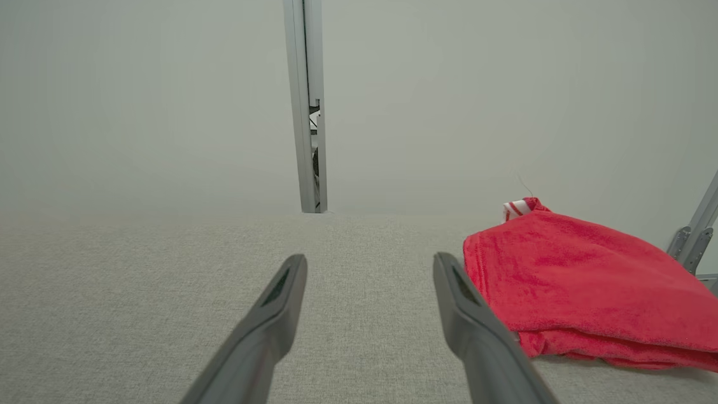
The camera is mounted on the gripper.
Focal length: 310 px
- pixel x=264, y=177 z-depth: 68 cm
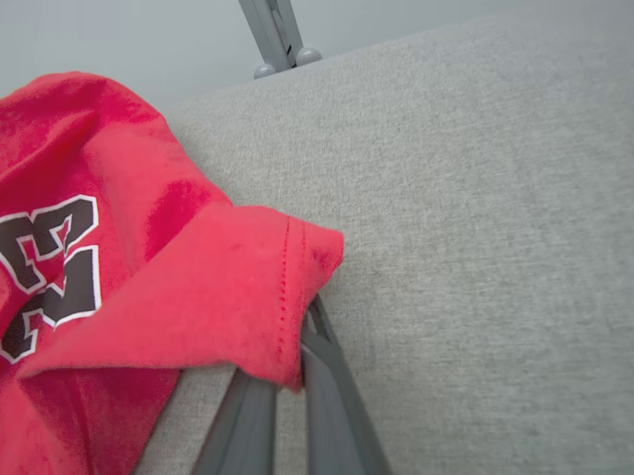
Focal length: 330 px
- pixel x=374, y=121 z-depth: 19 cm
